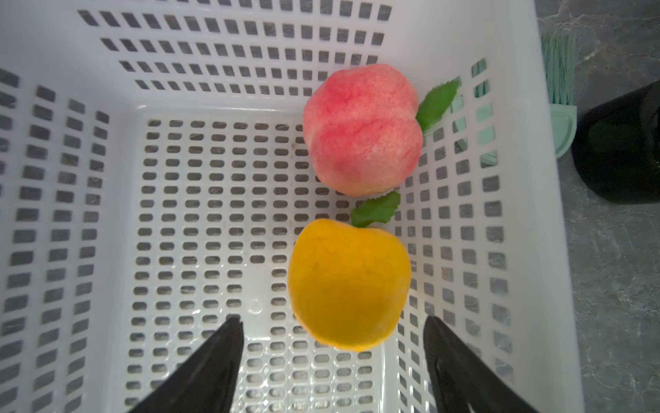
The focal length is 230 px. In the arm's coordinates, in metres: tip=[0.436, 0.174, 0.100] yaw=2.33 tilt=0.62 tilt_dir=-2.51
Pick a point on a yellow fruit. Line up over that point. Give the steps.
Yellow fruit: pixel (348, 286)
Going straight down, the gripper lands at: (329, 316)
Error right in the picture ≈ 0.010 m
Error up in the picture ≈ 0.014 m
Picture right, in the arm's axes = (cos(yaw), sin(yaw)) = (cos(2.33), sin(2.33)) = (-0.688, 0.725)
Picture up, in the arm's axes = (-sin(yaw), cos(yaw)) = (-0.725, -0.688)
Move = error right × picture right + error up × picture up = 0.010 × (-0.688, 0.725) + 0.014 × (-0.725, -0.688) = (-0.017, -0.002) m
Goal = tip + move = (0.436, 0.174) + (-0.017, -0.002) = (0.419, 0.172) m
Length of the move = √((-0.017)² + (-0.002)²) = 0.017 m
Lined up to begin with (within 0.02 m)? 0.017 < 0.02, so yes
